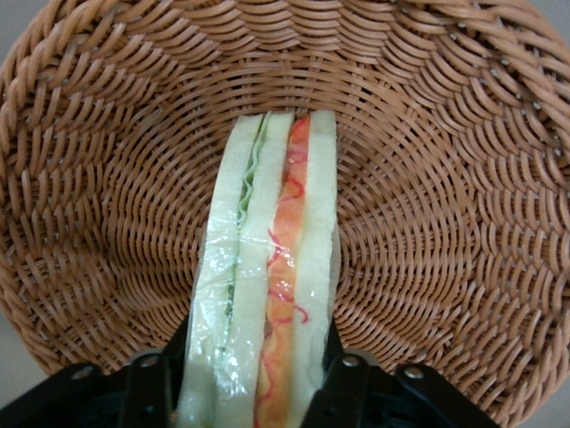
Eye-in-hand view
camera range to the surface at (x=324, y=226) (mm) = 124
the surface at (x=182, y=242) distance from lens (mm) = 206
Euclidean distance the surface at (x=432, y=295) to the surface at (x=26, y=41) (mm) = 227
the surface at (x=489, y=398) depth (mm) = 181
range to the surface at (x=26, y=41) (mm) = 130
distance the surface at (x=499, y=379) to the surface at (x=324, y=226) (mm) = 139
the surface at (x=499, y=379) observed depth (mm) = 181
